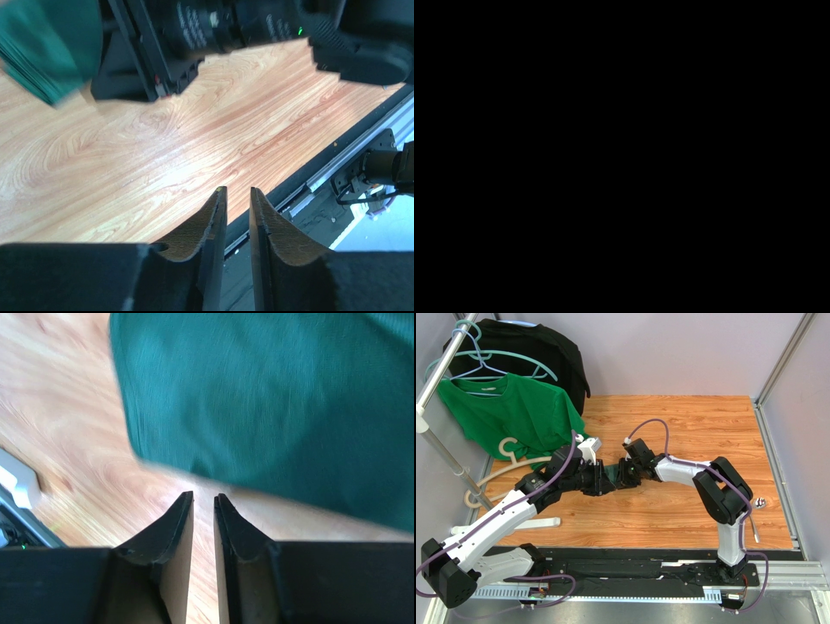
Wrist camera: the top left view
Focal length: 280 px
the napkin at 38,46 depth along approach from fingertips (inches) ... 5.9
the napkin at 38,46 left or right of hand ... left
